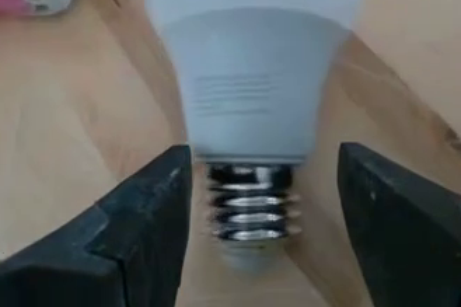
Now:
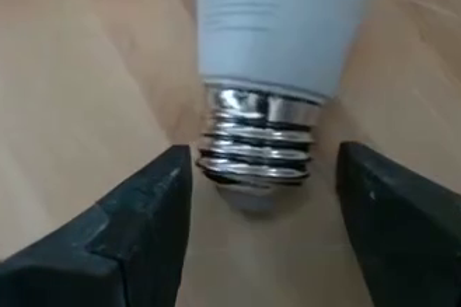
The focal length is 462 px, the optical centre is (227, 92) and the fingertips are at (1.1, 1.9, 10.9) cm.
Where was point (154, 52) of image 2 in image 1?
[116, 120]
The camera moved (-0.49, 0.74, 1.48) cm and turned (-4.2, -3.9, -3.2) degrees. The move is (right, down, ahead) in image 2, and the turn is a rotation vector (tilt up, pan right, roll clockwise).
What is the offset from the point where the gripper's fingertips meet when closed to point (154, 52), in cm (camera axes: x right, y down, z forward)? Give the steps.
Match in image 1: (116, 120)
Lens distortion: small
Without the rotation = (116, 120) rotated by (4.2, 3.9, 3.2) degrees = (148, 81)
Shift in y = 81 − 52 = 29 px
Pixels from centre = 81 − 92 = -11 px
Depth = (focal length × move down − pixels from centre × move ahead) / shift = (462 × 0.74 − (-11) × 1.48) / 29 = (341.88 − (-16.28)) / 29 = 358.16 / 29 = 12.4 cm
Right of the camera = (x − centre x) × depth / focal length = (154 − 227) × 12.4 / 462 = -2.0 cm
Down from the camera = (y − centre y) × depth / focal length = (52 − 92) × 12.4 / 462 = -1.1 cm
Offset = (right, down, depth) − fingertips = (-2.0, -1.1, 12.4) − (1.1, 1.9, 10.9) = (-3.1, -3.0, 1.5) cm
If I closed now, would that point be between the fingertips? no
